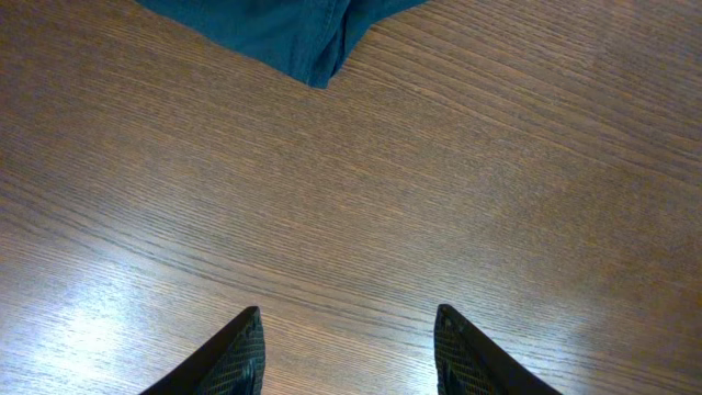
<question>Where does the fabric at [301, 34] sit laterally compared with the fingertips in cm?</question>
<answer>left by 2.6 centimeters</answer>
<question>What is the forward (approach-axis) distance from the jaw tips to the fabric at [301, 34] in cm?</question>
<answer>13.0 centimeters</answer>
